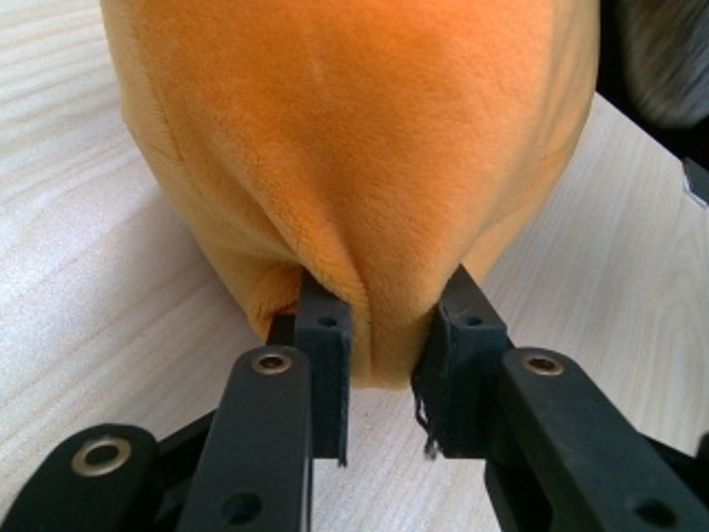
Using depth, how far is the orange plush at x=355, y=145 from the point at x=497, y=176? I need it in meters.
About 0.023m.
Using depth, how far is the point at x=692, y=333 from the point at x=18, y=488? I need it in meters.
About 0.280m.
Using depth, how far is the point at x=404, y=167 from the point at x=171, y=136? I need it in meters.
About 0.037m.
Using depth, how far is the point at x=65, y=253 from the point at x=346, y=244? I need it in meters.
About 0.089m.
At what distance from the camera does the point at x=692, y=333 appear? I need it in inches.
The camera is 9.6in from the point at x=692, y=333.
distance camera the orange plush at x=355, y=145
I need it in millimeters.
72mm, roughly.
